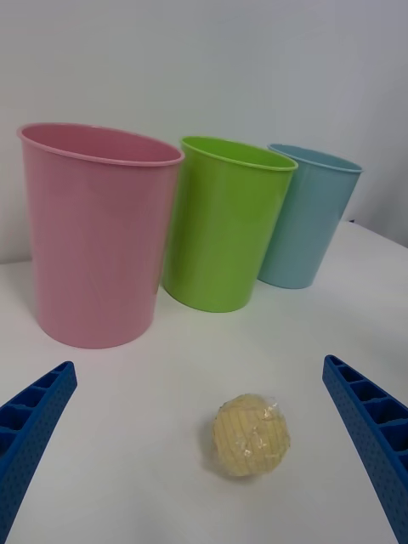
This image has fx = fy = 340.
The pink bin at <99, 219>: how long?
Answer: 265 millimeters
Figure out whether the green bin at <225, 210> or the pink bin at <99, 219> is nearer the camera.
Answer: The pink bin
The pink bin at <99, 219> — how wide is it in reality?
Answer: 140 millimeters
